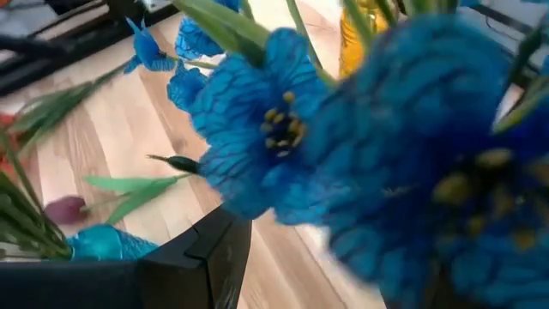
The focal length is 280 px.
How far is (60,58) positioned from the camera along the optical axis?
0.494m

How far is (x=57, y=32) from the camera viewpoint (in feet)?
1.786

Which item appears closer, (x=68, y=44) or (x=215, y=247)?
(x=215, y=247)

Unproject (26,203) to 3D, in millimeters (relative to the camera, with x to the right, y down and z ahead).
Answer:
(-157, 30, 170)

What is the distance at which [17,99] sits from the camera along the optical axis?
482mm

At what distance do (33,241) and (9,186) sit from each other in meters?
0.040

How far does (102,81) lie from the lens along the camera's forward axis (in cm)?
46.9

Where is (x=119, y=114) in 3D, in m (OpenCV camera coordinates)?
(-0.245, -0.064, 0.424)

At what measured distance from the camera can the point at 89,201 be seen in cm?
35.2

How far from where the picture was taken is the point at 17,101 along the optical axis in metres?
0.478

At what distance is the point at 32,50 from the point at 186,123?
0.322m

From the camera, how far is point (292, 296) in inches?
10.44

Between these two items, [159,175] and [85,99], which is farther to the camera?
[85,99]

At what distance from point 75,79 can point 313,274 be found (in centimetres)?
51.3

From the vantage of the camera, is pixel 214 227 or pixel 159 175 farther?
pixel 159 175

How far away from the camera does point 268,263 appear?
28.4 centimetres

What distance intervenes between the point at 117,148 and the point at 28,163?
140mm
